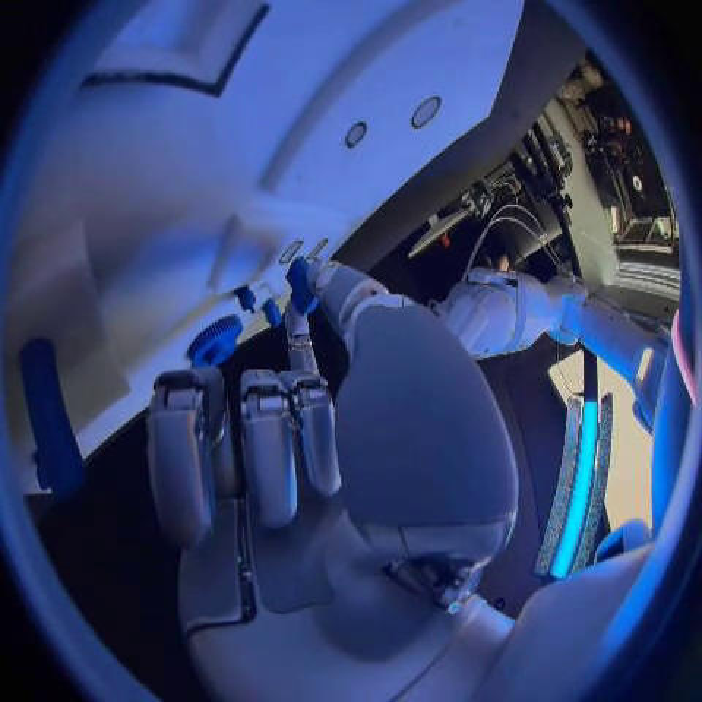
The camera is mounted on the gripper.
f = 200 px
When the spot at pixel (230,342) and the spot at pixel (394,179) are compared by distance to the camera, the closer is the spot at pixel (394,179).
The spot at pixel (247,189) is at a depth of 6.8 centimetres.
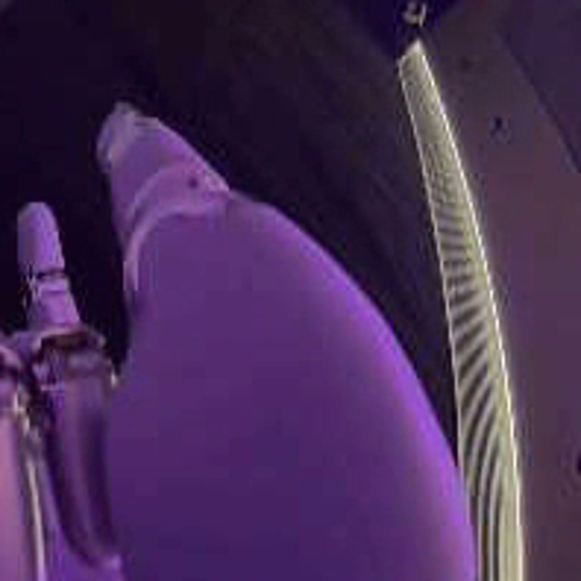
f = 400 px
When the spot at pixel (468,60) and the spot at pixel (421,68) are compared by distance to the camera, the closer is the spot at pixel (468,60).
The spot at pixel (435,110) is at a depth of 221.4 centimetres.
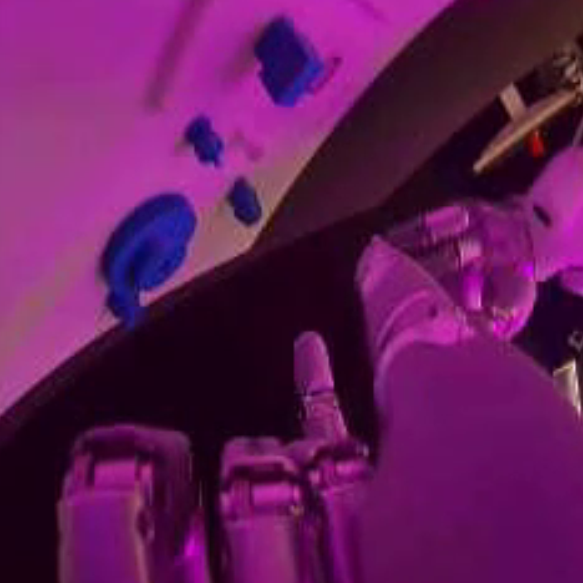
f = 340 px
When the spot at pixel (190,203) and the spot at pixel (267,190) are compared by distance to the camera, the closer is the spot at pixel (190,203).
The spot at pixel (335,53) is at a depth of 18.1 centimetres.
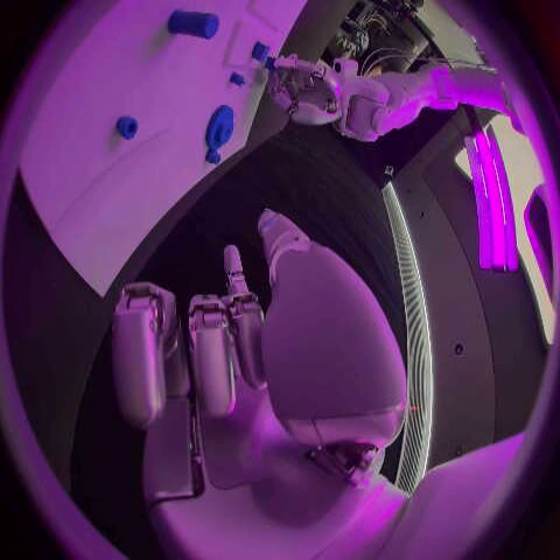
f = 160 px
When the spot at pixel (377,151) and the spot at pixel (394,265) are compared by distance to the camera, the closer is the spot at pixel (394,265).
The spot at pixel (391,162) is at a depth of 182.5 centimetres.
